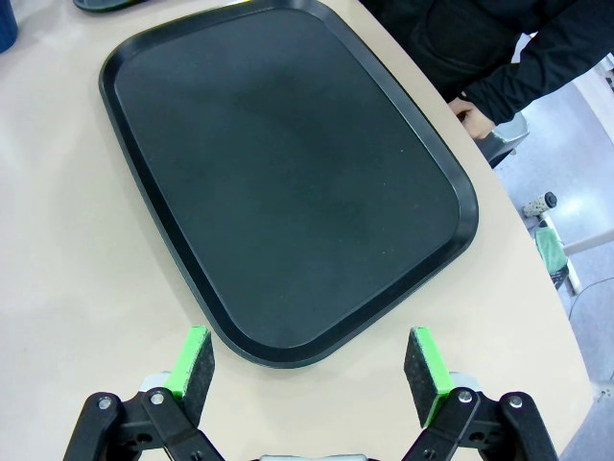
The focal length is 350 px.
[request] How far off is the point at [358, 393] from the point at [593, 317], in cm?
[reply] About 200.0 cm
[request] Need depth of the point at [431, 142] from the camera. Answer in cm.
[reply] About 32.1 cm
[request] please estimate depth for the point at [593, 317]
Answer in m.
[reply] About 1.433 m
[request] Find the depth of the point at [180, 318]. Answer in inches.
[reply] About 9.2 in
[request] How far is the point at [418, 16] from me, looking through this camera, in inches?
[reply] About 15.3 in
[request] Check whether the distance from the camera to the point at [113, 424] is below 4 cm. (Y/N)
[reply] N
